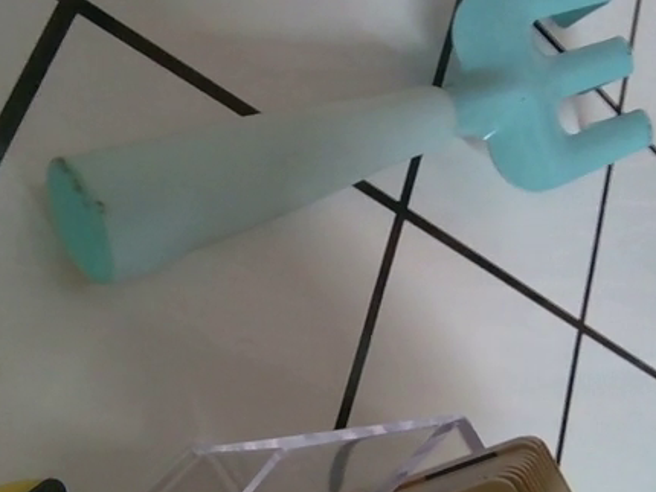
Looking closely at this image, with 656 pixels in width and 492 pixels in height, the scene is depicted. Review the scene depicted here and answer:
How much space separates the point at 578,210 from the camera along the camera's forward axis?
236mm

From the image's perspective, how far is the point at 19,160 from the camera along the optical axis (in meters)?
0.124

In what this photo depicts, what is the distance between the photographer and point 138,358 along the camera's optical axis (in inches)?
5.20

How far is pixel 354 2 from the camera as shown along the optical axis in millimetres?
180

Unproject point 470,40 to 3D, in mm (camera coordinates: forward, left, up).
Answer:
(178, -42, 60)

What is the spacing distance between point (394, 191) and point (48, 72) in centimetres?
9.5

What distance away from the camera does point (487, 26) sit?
17.9 cm

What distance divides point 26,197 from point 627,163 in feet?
0.779

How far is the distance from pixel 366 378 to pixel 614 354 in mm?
130

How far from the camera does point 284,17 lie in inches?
6.50

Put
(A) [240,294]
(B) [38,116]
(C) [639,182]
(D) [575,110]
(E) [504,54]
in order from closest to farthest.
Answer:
(B) [38,116], (A) [240,294], (E) [504,54], (D) [575,110], (C) [639,182]

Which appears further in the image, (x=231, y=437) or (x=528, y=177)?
(x=528, y=177)

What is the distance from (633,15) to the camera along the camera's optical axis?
0.912 ft

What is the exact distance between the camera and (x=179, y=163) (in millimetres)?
121

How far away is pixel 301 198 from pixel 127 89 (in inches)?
1.78

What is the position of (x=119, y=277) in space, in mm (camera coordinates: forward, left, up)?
(119, 40, -6)

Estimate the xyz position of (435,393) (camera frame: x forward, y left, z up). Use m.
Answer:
(0.181, -0.033, -0.045)

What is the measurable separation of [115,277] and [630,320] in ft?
0.716

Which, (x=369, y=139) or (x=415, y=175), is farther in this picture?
(x=415, y=175)

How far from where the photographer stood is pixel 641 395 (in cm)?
25.0

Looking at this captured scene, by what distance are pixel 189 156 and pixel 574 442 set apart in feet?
0.590

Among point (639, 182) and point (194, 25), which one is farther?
point (639, 182)

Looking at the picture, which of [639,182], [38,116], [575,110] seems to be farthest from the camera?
[639,182]
